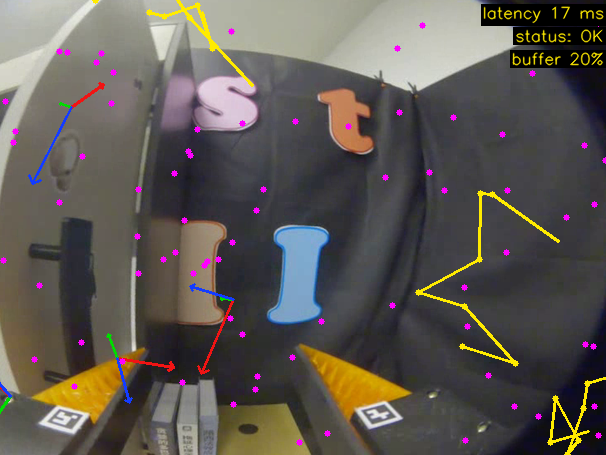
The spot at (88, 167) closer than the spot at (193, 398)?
Yes.
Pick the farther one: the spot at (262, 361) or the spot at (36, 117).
The spot at (262, 361).
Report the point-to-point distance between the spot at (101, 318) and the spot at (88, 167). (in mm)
Roughly 165 mm.
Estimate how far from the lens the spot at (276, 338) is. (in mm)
Roughly 704 mm.
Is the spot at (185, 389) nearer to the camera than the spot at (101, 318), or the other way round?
The spot at (101, 318).
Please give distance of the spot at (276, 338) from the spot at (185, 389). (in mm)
Roughly 327 mm.
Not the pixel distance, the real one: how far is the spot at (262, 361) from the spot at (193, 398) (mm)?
Roughly 317 mm.
